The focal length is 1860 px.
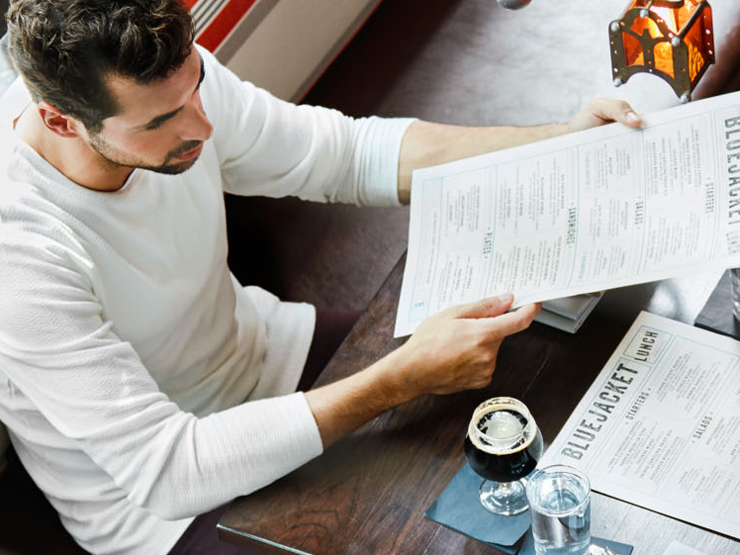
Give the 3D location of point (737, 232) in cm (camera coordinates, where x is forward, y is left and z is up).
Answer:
(221, -44, 5)

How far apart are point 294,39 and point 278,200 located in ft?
0.99

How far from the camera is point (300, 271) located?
2972 millimetres

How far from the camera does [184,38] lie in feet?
7.47

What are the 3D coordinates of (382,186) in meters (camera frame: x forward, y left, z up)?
(2.75, -0.02, 0.13)

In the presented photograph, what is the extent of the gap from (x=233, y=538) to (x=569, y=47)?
1249 millimetres

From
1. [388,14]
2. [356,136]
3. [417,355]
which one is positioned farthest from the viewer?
[388,14]

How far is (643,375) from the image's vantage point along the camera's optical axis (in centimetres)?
228

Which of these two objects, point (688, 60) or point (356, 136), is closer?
point (688, 60)

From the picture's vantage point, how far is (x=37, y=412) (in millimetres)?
2501

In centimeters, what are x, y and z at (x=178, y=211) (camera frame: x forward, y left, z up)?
(249, 25, 9)

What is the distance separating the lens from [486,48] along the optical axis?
3.23 metres

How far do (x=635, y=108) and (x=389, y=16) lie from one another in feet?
2.62

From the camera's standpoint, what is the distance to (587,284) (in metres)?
2.24

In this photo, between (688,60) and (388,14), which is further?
(388,14)

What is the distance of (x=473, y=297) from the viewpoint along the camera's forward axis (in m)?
2.32

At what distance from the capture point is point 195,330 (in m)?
2.63

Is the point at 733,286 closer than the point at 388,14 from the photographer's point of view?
Yes

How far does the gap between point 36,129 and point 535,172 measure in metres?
0.63

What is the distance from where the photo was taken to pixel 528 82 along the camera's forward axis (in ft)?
10.4

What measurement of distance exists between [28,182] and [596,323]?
728 millimetres

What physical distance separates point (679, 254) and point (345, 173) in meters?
0.68

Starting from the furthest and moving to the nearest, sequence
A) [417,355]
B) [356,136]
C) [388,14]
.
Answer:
[388,14], [356,136], [417,355]
